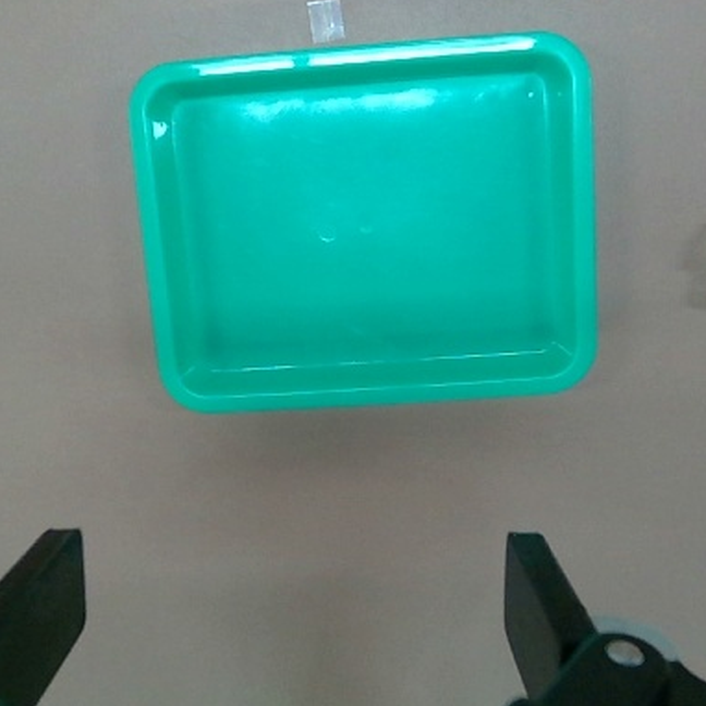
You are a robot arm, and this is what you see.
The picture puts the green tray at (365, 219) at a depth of 56.6 cm.
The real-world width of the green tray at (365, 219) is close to 33.5 cm.
